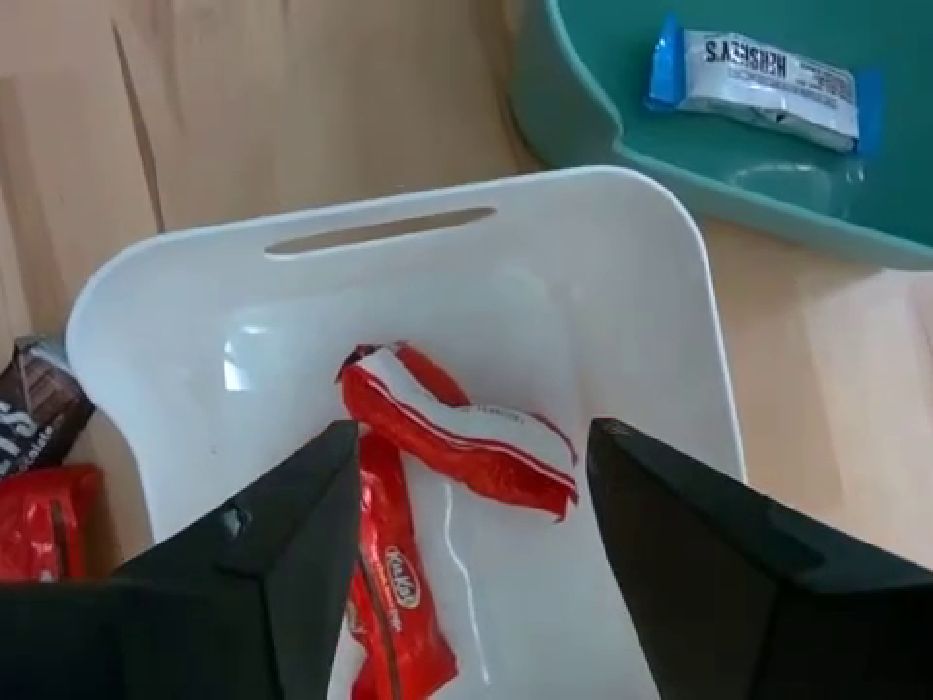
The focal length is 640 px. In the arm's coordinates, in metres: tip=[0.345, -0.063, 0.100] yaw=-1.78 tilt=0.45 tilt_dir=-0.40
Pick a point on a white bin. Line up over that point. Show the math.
White bin: at (669, 417)
Spot straight below the gripper: (441, 429)
Gap right in the image ≈ 0.057 m
Gap up in the image ≈ 0.005 m
Image right, in the arm's axes = (cos(yaw), sin(yaw)) = (cos(-1.78), sin(-1.78)) = (-0.208, -0.978)
Image up, in the arm's axes = (-sin(yaw), cos(yaw)) = (0.978, -0.208)
Move = gap right × image right + gap up × image up = 0.057 × (-0.208, -0.978) + 0.005 × (0.978, -0.208) = (-0.007, -0.057) m
New position = tip + move = (0.345, -0.063) + (-0.007, -0.057) = (0.338, -0.120) m
Distance to move = √((-0.007)² + (-0.057)²) = 0.057 m
Lined up to begin with (within 0.02 m)? 0.057 ≥ 0.02, so no
